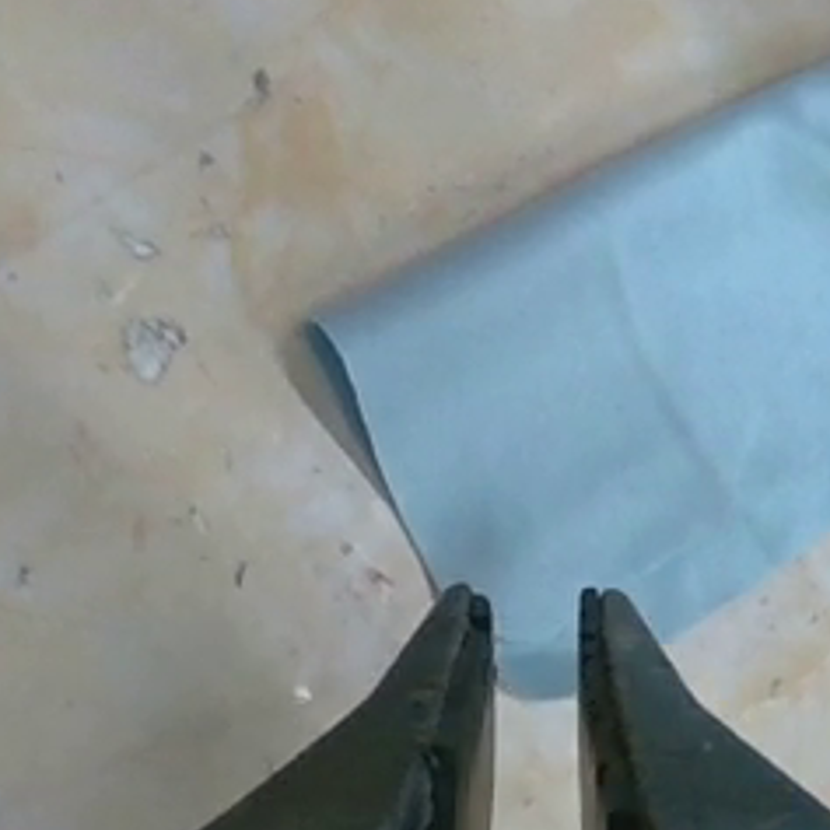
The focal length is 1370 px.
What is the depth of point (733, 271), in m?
0.227
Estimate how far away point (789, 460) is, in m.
0.228
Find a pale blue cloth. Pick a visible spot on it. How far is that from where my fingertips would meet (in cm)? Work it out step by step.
Where the fingertips would meet: pixel (538, 626), depth ≈ 14.9 cm
Pale blue cloth: pixel (656, 379), depth ≈ 21.9 cm
Forward = object depth - fingertip depth = 21.9 - 14.9 = 7.0 cm
Right of the fingertips ≈ 1.9 cm
Down from the fingertips ≈ -3.0 cm
Distance = √(forward² + right² + down²) = √(7.0² + 1.9² + (-3.0)²) = 7.8 cm
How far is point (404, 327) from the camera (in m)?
0.201
